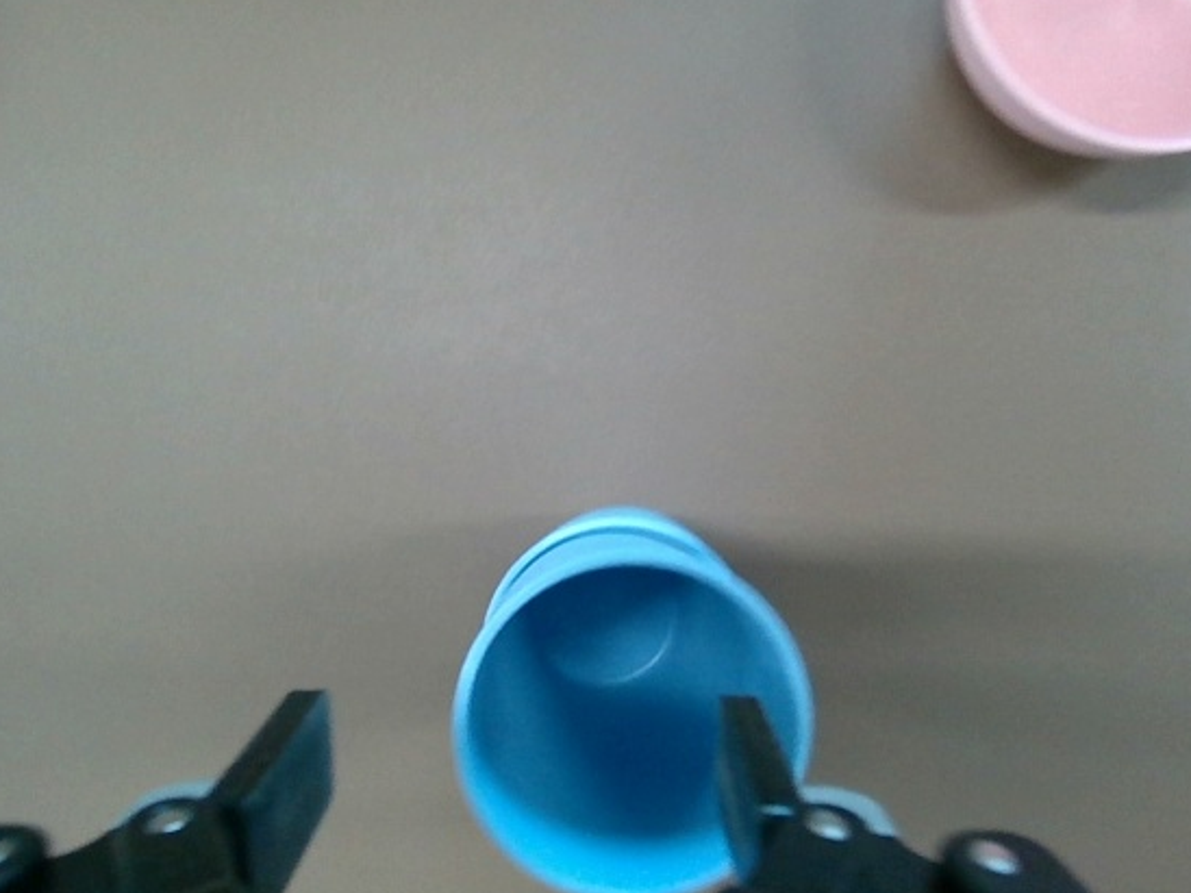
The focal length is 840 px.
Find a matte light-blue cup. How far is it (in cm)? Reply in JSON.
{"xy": [620, 629], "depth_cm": 32.7}
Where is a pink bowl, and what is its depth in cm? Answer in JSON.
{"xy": [1109, 20], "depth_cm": 32.2}
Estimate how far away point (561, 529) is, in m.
0.33
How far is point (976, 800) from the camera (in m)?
0.34
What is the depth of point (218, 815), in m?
0.11
